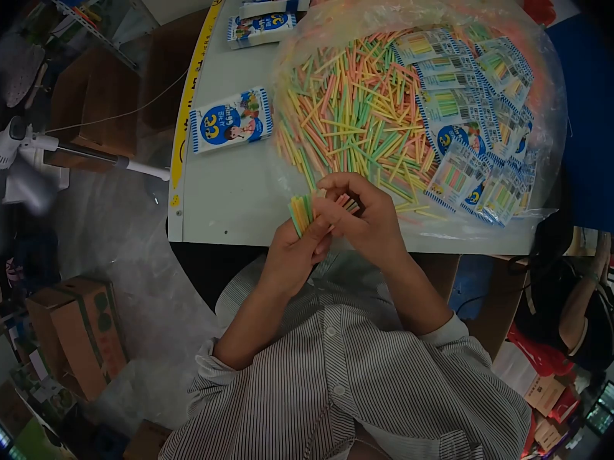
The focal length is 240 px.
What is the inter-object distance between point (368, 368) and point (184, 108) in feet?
1.377

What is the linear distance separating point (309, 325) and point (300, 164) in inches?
8.18

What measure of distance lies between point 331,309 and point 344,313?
0.060 feet

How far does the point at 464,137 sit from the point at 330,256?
1.122 ft

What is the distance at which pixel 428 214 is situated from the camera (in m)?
0.314

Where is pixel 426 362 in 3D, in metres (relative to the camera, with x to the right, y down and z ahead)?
(0.145, 0.157, 0.223)

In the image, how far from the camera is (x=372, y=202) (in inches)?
8.39

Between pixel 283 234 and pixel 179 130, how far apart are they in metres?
0.220

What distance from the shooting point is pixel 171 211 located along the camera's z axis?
29.1 centimetres

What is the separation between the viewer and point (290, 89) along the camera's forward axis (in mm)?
275

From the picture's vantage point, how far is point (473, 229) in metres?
0.310

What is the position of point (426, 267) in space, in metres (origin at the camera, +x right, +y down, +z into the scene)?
(0.261, 0.080, 0.460)

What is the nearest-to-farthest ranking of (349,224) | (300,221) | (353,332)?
(349,224) → (300,221) → (353,332)

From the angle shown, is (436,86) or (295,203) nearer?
(295,203)

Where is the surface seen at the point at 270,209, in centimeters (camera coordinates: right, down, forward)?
(-4.7, -2.6, 30.3)

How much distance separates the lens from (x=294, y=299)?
0.394 m

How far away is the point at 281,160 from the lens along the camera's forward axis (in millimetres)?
295

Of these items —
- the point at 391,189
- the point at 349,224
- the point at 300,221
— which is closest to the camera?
the point at 349,224

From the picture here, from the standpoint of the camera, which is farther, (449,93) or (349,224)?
(449,93)

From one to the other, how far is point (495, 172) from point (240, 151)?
398 mm

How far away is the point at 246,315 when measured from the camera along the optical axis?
0.833ft

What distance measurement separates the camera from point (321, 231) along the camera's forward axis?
244mm
